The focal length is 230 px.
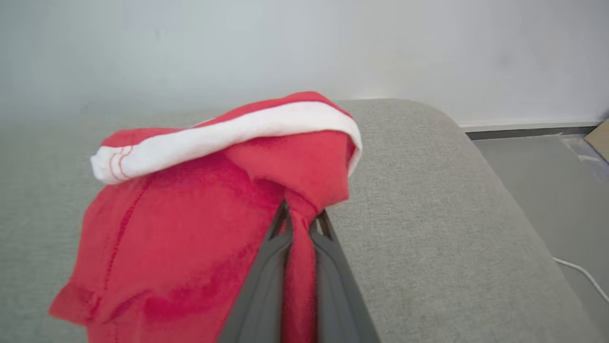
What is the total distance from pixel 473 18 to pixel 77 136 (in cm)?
62.3

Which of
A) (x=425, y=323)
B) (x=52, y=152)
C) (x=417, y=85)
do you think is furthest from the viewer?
(x=417, y=85)

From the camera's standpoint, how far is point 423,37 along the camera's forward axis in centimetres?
41.8

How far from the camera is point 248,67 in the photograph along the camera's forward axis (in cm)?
44.6

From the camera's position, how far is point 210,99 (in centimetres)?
49.5

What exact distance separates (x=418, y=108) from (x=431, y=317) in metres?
0.244

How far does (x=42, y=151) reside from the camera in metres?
0.249

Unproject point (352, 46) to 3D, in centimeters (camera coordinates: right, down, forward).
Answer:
(8.9, -26.2, 42.6)

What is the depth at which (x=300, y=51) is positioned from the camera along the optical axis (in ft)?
1.398

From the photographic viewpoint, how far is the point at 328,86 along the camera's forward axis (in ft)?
1.596

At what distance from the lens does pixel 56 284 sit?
156mm

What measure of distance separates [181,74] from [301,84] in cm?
23.1

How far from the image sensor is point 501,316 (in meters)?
0.156

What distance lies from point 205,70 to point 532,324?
55.6 cm

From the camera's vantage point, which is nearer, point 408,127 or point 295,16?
point 408,127

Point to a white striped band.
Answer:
[171,150]

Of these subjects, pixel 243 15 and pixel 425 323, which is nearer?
pixel 425 323

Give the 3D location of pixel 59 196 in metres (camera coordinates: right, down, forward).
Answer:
(-0.223, 0.006, 0.204)
